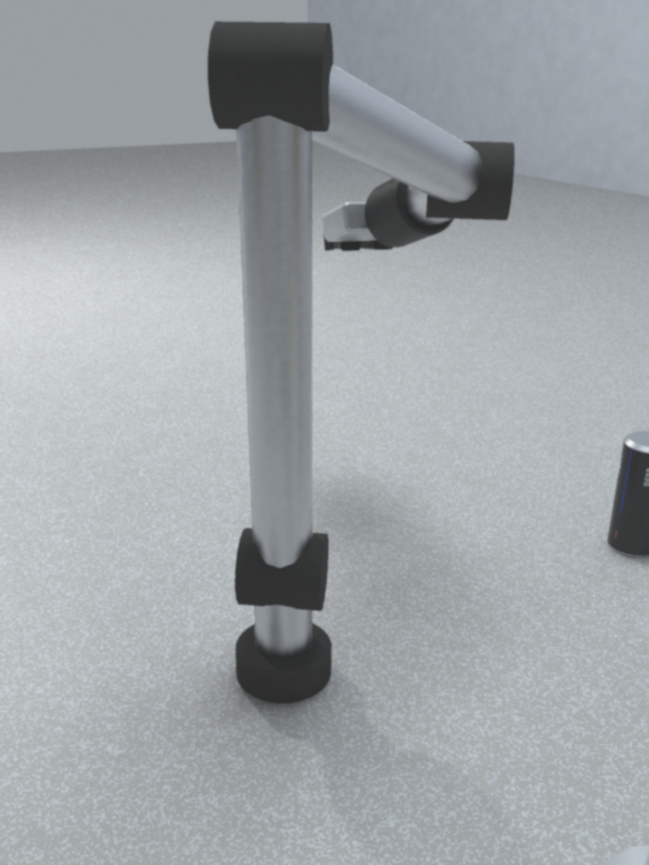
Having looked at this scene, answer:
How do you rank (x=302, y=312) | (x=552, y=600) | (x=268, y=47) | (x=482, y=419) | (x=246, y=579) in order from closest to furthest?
(x=268, y=47)
(x=302, y=312)
(x=246, y=579)
(x=552, y=600)
(x=482, y=419)

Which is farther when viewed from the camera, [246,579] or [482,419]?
[482,419]

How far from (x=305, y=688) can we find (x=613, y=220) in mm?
2532

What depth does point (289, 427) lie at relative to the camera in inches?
25.79

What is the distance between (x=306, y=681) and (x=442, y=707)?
0.118 meters

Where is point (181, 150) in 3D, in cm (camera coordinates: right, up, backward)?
(-73.9, 145.3, -456.0)

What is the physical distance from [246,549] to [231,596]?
19.4cm

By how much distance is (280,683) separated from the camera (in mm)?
741

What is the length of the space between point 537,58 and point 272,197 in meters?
3.542

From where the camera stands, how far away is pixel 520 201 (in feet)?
10.579

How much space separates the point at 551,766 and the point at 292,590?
0.804ft

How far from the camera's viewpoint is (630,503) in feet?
3.130

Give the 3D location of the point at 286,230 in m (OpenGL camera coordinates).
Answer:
(-0.025, 0.134, -0.586)

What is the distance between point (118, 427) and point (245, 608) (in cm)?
50.0

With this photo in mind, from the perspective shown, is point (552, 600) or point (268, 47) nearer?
point (268, 47)

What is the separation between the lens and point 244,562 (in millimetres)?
718

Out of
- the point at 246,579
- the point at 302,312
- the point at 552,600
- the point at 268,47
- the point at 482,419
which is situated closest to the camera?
the point at 268,47

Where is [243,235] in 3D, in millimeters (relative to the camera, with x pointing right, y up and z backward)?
(-55, 134, -599)

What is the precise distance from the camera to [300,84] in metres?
0.532

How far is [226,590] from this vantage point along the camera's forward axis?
2.987ft

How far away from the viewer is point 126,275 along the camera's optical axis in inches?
83.46

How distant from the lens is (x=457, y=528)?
103.4 cm
